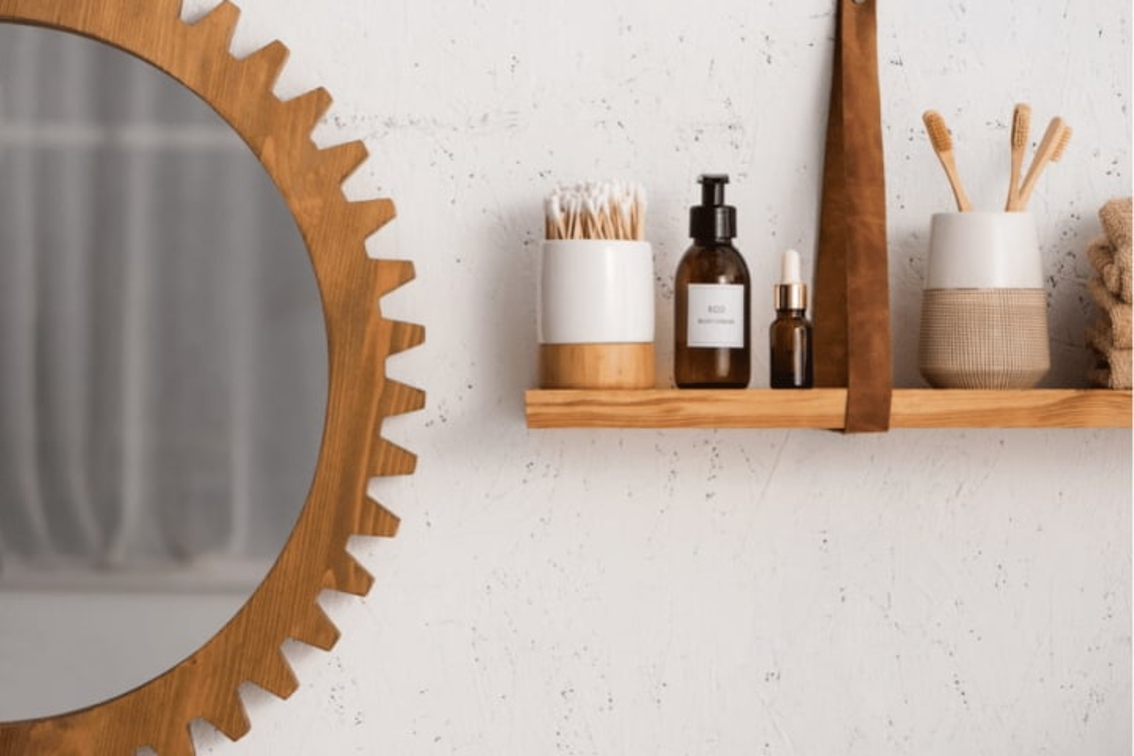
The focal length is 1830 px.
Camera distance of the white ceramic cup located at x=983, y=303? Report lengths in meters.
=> It's roughly 1.14 m from the lens.
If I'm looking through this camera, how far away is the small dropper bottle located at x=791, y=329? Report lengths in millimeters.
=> It's 1157 mm away.
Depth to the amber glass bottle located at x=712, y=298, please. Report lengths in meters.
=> Close to 1.13 m.
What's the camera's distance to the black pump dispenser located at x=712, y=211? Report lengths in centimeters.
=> That's 114 cm.
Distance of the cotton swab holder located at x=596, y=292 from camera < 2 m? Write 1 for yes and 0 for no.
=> 1
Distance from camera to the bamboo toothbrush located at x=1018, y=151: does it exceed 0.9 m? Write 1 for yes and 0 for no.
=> 1
